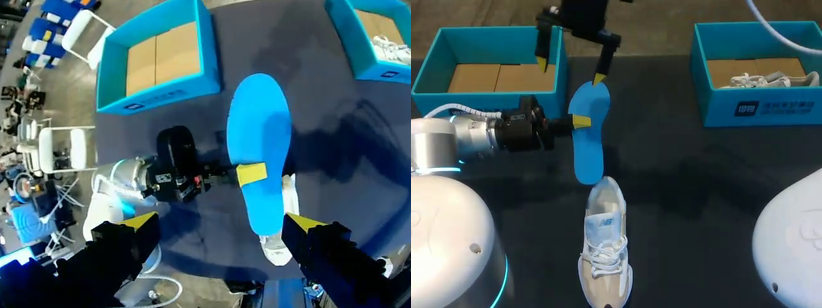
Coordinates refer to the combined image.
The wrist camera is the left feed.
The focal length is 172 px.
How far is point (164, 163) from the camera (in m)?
0.239
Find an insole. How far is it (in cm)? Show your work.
Pixel: (258, 144)
Edges: (228, 155), (287, 155)
Size in pixels = 287 - 228 = 59 px
Actual size ~ 8.1 cm
Distance = focal length * actual size / size in pixels = 172 * 8.1 / 59 = 23.6 cm
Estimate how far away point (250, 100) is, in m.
0.225
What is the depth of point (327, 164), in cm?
40.8
